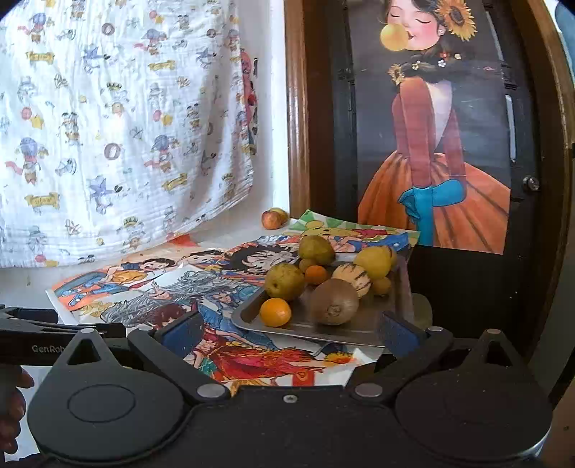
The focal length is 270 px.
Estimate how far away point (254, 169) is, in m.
0.841
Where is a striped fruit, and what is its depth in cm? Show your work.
Position in the image: (352, 273)
Opposite edges: (338, 266), (369, 288)
Size in the image = √((369 − 338)² + (288 − 266)²) = 38 px
Physical size ≈ 4.9 cm
Depth = focal length × physical size ÷ size in the image = 270 × 4.9 ÷ 38 = 34.8 cm
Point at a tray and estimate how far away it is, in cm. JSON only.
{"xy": [360, 332], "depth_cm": 27.4}
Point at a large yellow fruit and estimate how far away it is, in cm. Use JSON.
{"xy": [374, 259], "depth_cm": 38.6}
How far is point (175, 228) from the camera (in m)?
0.590
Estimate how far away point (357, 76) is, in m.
0.878
